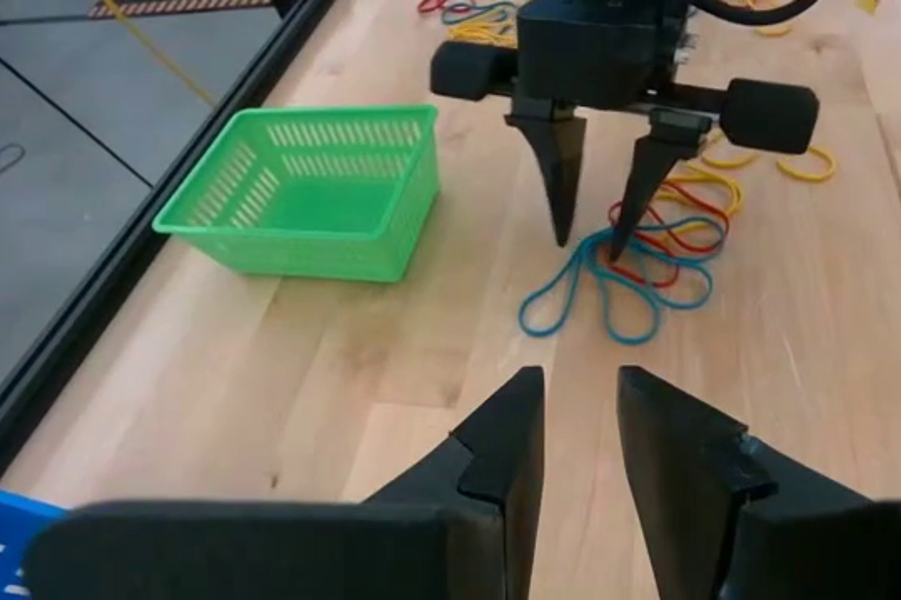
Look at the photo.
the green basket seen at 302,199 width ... 157 millimeters
